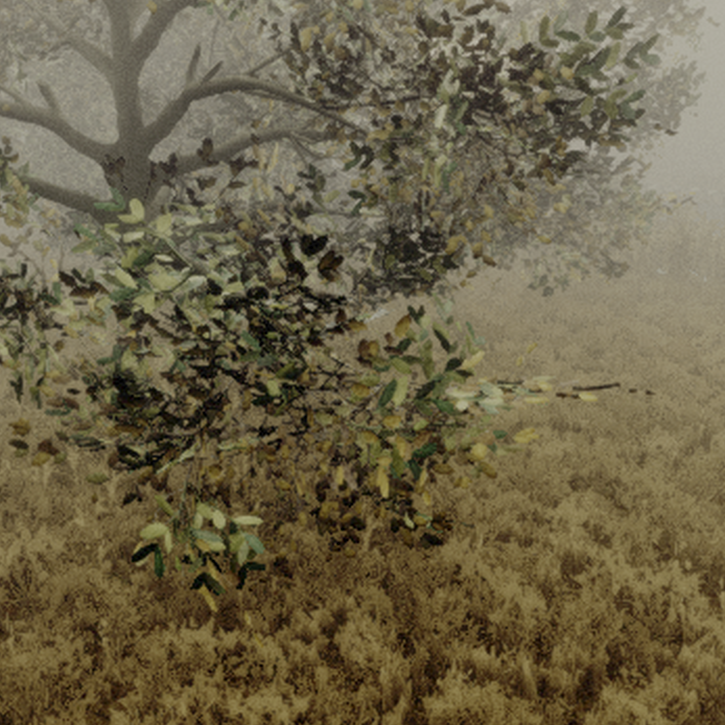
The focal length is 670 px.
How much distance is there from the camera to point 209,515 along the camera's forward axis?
15.2ft

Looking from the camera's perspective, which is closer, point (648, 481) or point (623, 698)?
point (623, 698)

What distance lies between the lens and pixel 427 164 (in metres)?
5.01

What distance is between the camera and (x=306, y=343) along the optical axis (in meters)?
4.42

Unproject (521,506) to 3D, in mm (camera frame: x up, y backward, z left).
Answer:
(-1557, -7630, -1709)

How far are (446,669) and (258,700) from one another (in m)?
1.69

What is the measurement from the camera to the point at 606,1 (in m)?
12.7

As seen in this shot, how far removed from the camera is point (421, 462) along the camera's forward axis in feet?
17.5

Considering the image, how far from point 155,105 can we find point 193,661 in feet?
36.1

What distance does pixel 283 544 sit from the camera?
23.7 feet

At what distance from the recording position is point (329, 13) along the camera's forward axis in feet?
15.4

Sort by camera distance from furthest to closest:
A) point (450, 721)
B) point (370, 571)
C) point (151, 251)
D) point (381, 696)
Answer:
1. point (370, 571)
2. point (381, 696)
3. point (450, 721)
4. point (151, 251)

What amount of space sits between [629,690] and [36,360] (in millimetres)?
5279

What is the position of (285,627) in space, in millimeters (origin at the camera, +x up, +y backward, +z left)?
(-2267, -5890, 692)

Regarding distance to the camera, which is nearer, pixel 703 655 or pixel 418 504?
pixel 703 655

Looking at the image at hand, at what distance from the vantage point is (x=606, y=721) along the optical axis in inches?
197

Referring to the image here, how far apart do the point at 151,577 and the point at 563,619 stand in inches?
150

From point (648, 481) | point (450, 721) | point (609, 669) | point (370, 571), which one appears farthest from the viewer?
point (648, 481)

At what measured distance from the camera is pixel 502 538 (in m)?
7.49

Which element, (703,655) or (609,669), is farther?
(609,669)

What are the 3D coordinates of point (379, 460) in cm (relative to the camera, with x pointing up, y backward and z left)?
(-58, -413, -8)

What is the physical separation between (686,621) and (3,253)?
28.4 metres

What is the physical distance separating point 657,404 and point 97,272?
9549 mm
